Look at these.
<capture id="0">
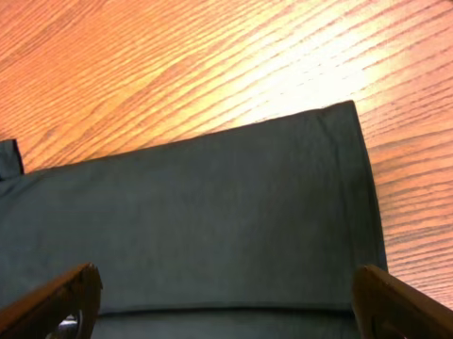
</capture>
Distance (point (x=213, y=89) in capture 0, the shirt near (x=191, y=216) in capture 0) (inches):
4.5
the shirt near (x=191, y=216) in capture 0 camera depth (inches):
11.1
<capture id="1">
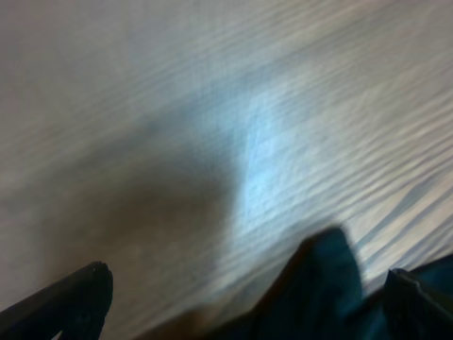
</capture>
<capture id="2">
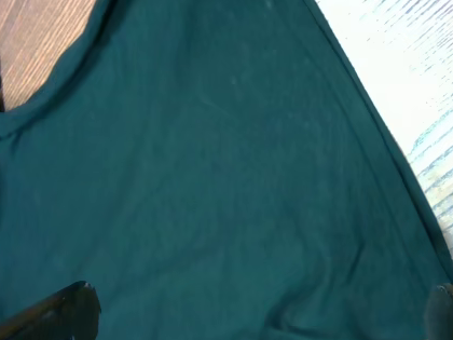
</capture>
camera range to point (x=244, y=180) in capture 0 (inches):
10.2
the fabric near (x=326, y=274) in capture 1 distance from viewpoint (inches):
5.9
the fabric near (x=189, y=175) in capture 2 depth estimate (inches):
13.2
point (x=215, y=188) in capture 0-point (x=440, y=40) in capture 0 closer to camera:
point (x=440, y=40) in capture 0
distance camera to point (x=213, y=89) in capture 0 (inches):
10.2
